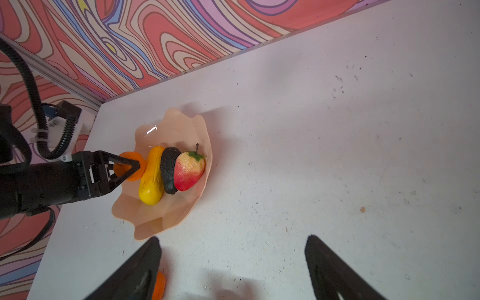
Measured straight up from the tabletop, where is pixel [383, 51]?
0 millimeters

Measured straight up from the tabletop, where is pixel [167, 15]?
130 millimeters

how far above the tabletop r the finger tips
207 millimeters

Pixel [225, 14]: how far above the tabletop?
80 millimeters

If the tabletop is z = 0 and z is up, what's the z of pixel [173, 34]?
88 millimeters

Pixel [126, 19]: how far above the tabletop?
164 millimeters

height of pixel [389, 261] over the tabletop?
0 millimeters

